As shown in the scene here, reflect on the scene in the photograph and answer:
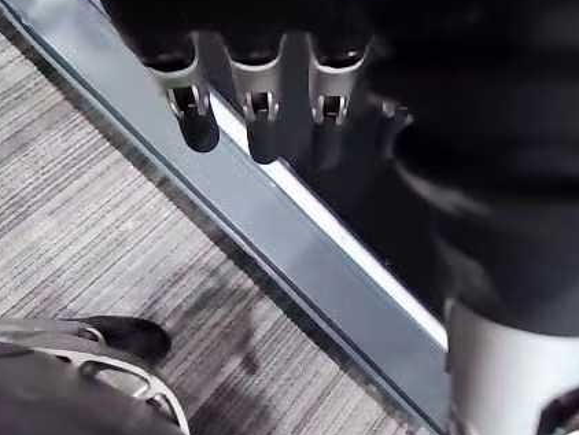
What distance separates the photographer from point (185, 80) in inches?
5.54

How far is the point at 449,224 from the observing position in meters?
0.067

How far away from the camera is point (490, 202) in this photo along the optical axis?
2.37 inches

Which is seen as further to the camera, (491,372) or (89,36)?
(89,36)

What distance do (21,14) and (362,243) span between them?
458 millimetres

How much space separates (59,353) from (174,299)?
36.5cm

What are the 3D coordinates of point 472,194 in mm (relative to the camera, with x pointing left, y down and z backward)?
(-27, -3, -61)

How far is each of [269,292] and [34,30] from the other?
41.2 cm

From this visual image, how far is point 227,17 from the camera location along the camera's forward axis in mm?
86

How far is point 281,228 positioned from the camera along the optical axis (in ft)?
1.574

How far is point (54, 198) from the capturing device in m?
0.570

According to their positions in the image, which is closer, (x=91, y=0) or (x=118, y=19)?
(x=118, y=19)

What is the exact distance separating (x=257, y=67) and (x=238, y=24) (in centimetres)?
5.8

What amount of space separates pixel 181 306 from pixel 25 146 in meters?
0.295

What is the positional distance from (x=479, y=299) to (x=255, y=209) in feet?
1.360

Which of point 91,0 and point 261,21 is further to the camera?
point 91,0

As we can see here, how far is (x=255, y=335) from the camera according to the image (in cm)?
56.8

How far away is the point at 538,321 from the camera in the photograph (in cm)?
6.9

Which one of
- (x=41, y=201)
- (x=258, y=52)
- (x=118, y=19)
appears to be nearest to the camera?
(x=118, y=19)

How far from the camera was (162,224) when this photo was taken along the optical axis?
1.934ft

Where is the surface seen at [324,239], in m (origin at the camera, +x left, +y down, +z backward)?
(-0.042, 0.026, -0.486)

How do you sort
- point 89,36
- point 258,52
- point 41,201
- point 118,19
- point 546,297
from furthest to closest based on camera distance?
point 41,201, point 89,36, point 258,52, point 118,19, point 546,297

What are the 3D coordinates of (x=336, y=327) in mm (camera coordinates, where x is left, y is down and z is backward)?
(-54, 124, -460)
